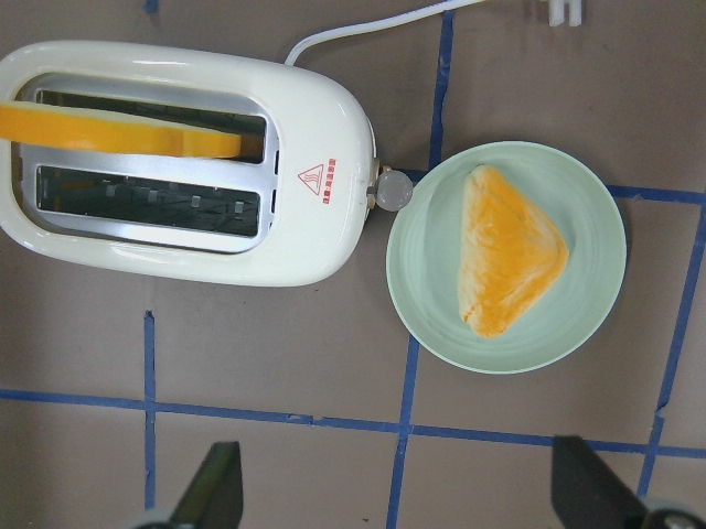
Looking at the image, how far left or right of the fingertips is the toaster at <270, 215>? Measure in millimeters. Roughly 60mm to the left.
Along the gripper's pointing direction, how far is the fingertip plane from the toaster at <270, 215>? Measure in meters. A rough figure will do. Around 0.14m to go.
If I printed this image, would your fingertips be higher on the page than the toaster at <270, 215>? No.
